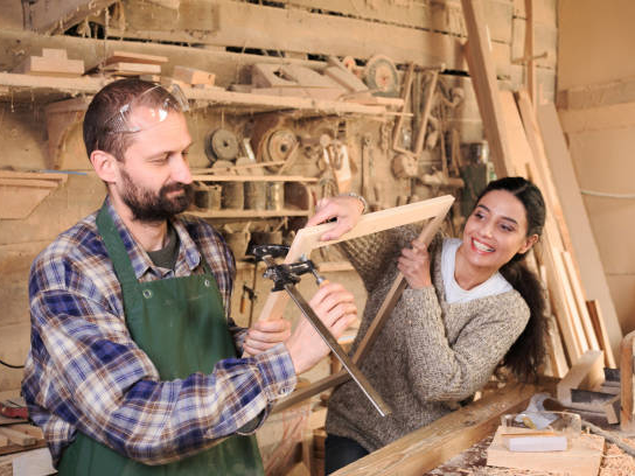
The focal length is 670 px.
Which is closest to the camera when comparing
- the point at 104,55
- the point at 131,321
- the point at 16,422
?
the point at 131,321

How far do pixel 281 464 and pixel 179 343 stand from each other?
259 centimetres

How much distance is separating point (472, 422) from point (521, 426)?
20 centimetres

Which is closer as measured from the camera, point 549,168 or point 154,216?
point 154,216

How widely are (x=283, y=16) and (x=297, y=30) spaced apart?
13cm

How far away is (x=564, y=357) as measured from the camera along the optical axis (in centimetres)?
469

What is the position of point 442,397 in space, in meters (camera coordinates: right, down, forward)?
(0.43, 0.55, 2.31)

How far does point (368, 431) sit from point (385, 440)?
0.26 ft

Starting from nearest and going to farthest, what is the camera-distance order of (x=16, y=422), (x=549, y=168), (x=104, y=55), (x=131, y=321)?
(x=131, y=321), (x=16, y=422), (x=104, y=55), (x=549, y=168)

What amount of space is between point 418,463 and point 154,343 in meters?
0.84

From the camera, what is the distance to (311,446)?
4.18m

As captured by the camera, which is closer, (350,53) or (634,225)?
(350,53)

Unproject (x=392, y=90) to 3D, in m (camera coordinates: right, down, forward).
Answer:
(0.53, -1.03, 4.65)

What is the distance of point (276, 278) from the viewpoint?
1.65 m

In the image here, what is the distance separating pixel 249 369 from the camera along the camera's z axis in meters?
1.61

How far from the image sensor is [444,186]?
504 cm

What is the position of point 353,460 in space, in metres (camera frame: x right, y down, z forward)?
(0.13, 0.84, 2.52)

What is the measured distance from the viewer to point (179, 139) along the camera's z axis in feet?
5.82

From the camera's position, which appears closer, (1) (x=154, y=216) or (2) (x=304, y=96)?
(1) (x=154, y=216)

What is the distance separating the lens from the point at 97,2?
108 inches

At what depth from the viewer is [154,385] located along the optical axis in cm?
155

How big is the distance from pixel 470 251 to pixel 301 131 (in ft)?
6.57

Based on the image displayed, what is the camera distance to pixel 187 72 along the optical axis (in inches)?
124
